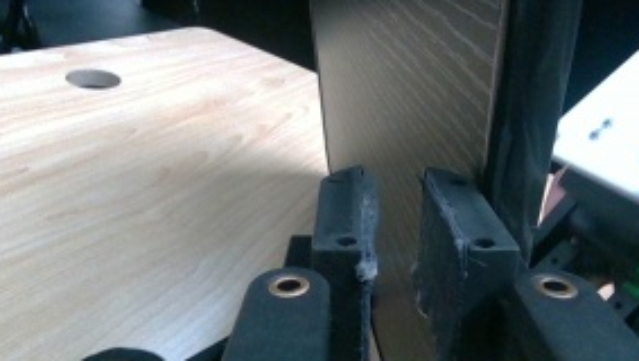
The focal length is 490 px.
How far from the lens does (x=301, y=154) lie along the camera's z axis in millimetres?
463

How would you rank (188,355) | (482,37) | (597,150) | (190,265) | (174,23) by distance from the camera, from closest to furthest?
(482,37), (597,150), (188,355), (190,265), (174,23)

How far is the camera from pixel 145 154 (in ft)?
1.339

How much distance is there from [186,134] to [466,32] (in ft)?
1.277

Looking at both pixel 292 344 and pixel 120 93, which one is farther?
pixel 120 93

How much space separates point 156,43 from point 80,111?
214mm

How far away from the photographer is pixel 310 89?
1.992ft

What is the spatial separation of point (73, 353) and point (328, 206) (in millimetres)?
208

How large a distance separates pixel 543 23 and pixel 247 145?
1.289ft

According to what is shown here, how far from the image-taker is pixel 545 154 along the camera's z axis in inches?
3.39

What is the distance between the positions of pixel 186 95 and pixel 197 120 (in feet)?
0.176

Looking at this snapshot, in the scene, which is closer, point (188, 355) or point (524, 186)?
point (524, 186)

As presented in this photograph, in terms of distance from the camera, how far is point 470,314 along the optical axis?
0.076 m

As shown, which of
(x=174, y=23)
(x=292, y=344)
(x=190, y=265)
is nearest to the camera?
(x=292, y=344)

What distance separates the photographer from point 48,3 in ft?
3.668

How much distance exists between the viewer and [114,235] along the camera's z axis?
1.045 feet

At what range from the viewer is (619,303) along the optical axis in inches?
7.37

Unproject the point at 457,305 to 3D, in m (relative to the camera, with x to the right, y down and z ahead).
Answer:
(0.022, 0.020, 0.077)

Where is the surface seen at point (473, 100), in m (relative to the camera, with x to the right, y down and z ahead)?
(0.029, -0.015, 0.092)

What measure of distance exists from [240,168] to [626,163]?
1.018 ft

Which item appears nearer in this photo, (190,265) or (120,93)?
(190,265)

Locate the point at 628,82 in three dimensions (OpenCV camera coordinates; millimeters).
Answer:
(117, -37, 179)

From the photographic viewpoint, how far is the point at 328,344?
0.061 metres
